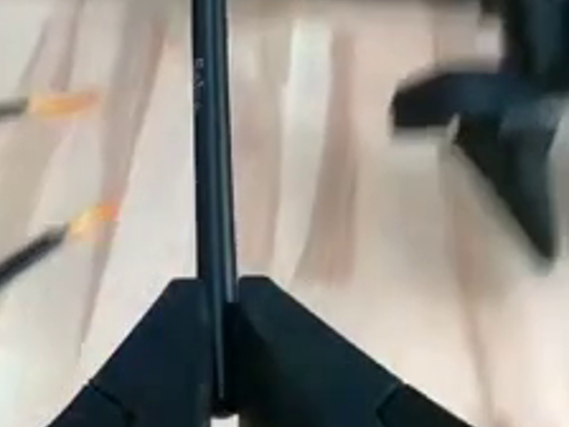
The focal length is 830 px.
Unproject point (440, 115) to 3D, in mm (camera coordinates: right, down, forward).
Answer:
(73, -47, 411)

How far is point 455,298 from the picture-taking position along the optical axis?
1.442 ft

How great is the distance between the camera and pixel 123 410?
0.229 ft

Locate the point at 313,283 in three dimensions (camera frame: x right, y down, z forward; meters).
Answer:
(0.013, 0.036, 0.438)

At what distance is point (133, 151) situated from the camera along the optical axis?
493 mm

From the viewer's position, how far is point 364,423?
0.228ft

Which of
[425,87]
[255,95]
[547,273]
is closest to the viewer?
[425,87]

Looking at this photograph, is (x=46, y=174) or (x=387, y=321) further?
(x=46, y=174)

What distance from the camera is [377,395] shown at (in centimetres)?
7.5

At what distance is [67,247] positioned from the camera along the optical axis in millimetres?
437

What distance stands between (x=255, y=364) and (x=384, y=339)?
0.338m

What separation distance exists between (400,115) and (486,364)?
0.129 metres

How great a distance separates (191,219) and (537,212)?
0.588 ft

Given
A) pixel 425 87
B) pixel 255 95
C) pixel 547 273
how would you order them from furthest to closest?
pixel 255 95 > pixel 547 273 > pixel 425 87

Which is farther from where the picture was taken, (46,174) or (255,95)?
(255,95)

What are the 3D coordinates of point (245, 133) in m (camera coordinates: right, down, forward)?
(-0.026, -0.050, 0.515)

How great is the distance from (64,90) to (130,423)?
489 millimetres

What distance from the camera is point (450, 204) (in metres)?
0.486

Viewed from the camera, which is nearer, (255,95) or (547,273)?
(547,273)

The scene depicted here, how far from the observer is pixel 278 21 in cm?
59.9

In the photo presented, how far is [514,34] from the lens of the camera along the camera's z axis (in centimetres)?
44.4

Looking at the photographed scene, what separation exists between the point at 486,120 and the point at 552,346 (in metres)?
0.114

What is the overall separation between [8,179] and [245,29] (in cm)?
21.3
